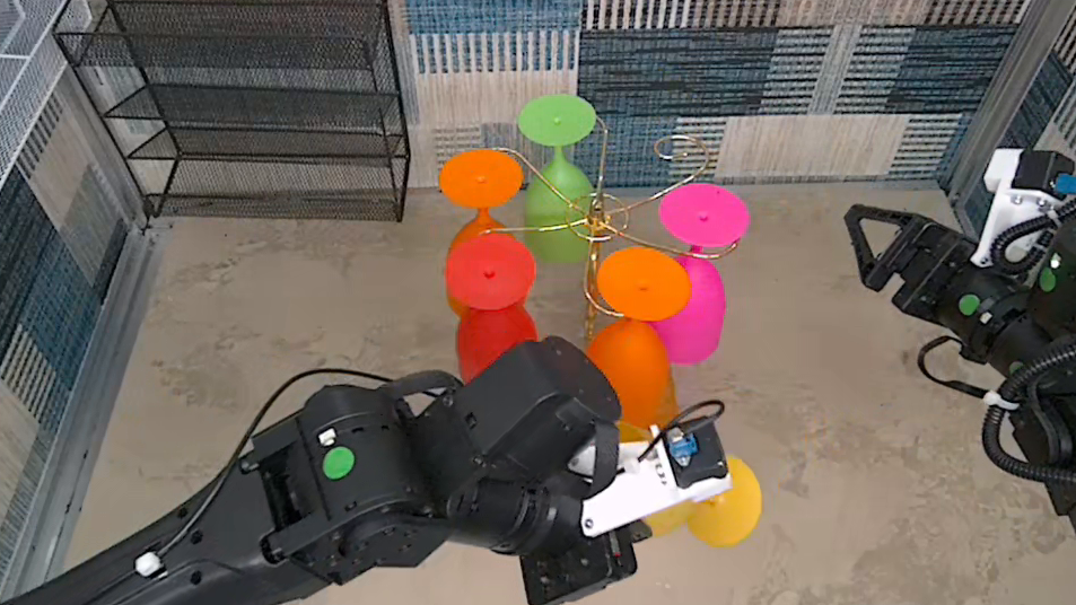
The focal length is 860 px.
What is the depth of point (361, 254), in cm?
120.2
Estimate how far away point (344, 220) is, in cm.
121.2
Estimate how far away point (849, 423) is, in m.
1.000
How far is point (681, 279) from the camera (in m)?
0.704
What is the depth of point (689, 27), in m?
1.080
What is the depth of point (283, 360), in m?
1.068
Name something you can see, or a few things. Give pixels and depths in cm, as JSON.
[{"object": "black wire mesh shelf", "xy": [237, 90], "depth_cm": 112.7}, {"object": "green wine glass", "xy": [557, 229], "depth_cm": 77.3}]
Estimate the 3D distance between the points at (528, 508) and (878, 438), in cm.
65.8
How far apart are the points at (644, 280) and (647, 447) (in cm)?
23.2
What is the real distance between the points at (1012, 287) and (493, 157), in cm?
43.6
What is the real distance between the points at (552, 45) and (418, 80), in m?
0.183
